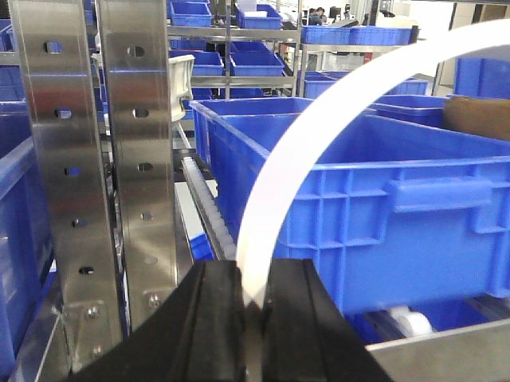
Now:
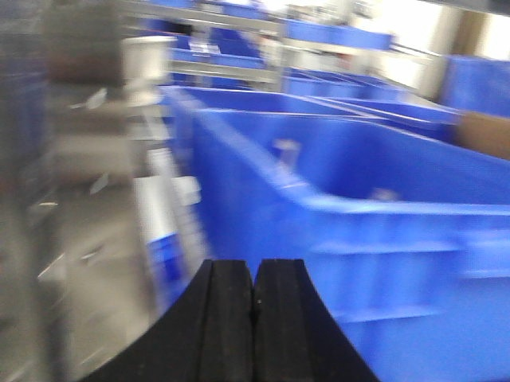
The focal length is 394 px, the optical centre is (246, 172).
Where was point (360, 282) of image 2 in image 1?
[323, 220]
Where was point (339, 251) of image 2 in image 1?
[305, 198]
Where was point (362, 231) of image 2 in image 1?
[319, 184]
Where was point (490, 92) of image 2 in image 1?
[494, 78]
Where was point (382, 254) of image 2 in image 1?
[335, 199]
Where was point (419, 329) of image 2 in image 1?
[374, 255]
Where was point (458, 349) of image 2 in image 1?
[410, 272]
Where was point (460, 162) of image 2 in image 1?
[436, 141]
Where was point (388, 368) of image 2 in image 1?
[356, 285]
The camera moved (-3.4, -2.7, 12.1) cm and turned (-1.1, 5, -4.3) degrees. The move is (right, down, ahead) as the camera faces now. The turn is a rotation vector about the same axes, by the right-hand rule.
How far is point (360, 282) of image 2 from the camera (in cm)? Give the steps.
Match in image 1: (323, 220)
Lens distortion: small
Corrected for the turn = (323, 220) rotated by (1.1, -5, 4.3) degrees = (284, 216)
Disparity in x = 284 - 360 = -76 px
Pixels from centre = 284 - 246 = 38 px
Depth = (focal length * move right - pixels from centre * move ahead) / disparity = (394 * (-3.4) - 38 * 12.1) / (-76) = (-1339.6 - 459.8) / (-76) = -1799.4 / (-76) = 23.7 cm
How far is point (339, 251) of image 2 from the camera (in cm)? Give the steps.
Match in image 1: (305, 198)
Lens distortion: small
Corrected for the turn = (305, 198) rotated by (1.1, -5, 4.3) degrees = (268, 193)
Disparity in x = 268 - 339 = -71 px
Pixels from centre = 268 - 246 = 22 px
Depth = (focal length * move right - pixels from centre * move ahead) / disparity = (394 * (-3.4) - 22 * 12.1) / (-71) = (-1339.6 - 266.2) / (-71) = -1605.8 / (-71) = 22.6 cm
